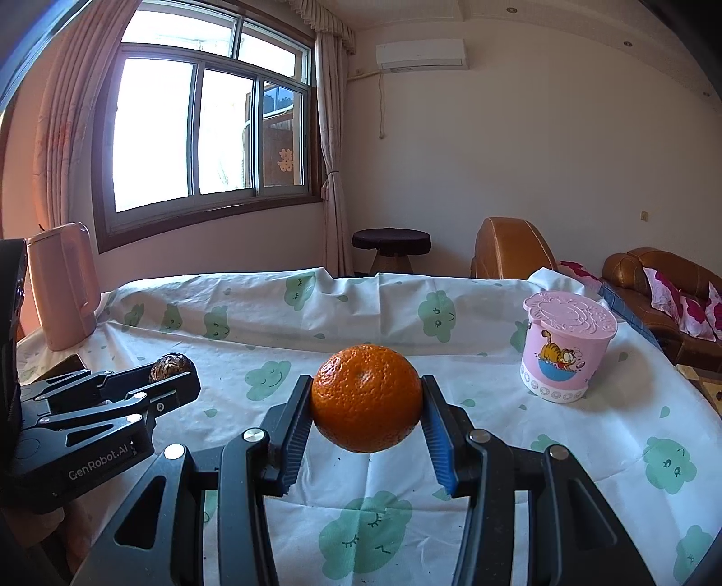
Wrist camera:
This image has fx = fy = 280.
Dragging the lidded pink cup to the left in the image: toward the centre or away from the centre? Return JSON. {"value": "toward the centre"}
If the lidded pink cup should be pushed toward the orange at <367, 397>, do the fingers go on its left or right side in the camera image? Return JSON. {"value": "right"}
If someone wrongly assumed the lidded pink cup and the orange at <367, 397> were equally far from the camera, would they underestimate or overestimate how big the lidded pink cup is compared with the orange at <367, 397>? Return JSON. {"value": "underestimate"}
